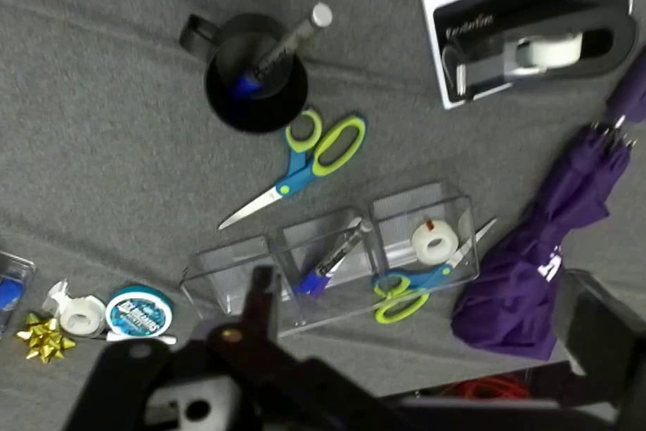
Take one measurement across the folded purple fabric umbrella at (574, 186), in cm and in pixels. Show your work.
True size ≈ 41.1 cm
Edge pixels: (491, 352), (644, 49)
Size in the image = sqrt((644 - 491)^2 + (352 - 49)^2) = 339 px
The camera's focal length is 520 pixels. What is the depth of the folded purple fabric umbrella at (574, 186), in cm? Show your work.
Depth = focal length * true size / size in the image = 520 * 41.1 / 339 = 63.0 cm
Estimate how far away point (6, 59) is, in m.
0.468
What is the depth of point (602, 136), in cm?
58.8
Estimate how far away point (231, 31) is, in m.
0.443
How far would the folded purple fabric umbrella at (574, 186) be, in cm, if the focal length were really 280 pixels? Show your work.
Depth = focal length * true size / size in the image = 280 * 41.1 / 339 = 33.9 cm
